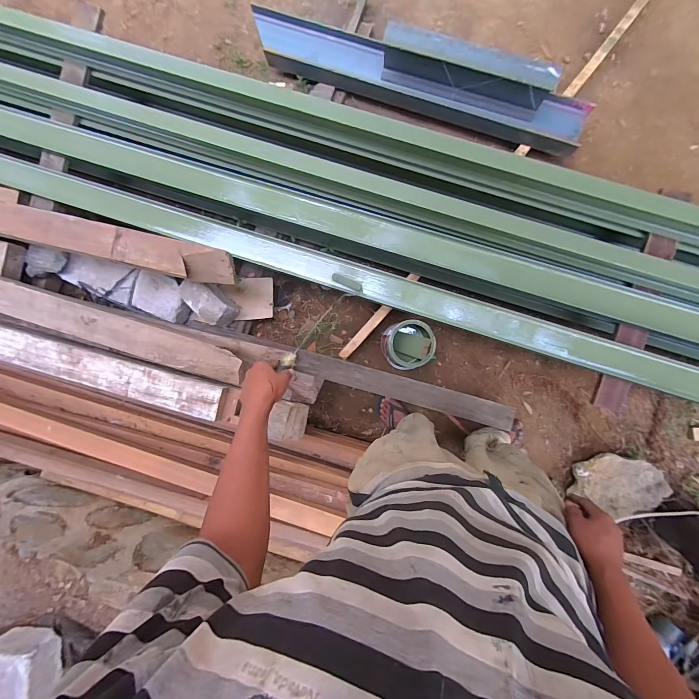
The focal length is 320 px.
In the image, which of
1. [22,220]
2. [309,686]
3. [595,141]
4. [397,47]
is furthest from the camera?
[595,141]

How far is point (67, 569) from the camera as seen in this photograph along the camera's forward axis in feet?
3.16

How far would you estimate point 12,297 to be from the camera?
3.426ft

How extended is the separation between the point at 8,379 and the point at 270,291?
1094 mm

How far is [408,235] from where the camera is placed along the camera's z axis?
121.6cm

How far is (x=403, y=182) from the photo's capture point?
48.38 inches

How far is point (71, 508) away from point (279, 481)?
74.4 centimetres

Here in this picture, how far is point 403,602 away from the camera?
0.729 ft

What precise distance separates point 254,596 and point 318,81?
5.416 ft

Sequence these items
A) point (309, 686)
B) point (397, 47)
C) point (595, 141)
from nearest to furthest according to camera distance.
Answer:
point (309, 686) < point (397, 47) < point (595, 141)

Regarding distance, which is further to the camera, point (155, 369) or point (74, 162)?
point (74, 162)

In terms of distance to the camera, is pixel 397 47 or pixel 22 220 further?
pixel 397 47

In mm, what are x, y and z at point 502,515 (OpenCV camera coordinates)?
(202, 219, 428)

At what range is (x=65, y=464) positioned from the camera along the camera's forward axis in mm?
1238

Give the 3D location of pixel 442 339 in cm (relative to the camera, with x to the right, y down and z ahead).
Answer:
(37.6, -4.2, 131.9)

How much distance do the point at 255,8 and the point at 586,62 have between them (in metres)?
1.31

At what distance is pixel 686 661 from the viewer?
3.914ft

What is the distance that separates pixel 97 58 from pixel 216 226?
81.6cm

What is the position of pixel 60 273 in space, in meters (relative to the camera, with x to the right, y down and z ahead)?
(-1.191, -0.315, 1.335)

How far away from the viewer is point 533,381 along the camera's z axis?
128.8 centimetres

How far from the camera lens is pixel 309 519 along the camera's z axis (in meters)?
1.04

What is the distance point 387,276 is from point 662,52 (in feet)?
4.67

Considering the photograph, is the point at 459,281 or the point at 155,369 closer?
the point at 155,369
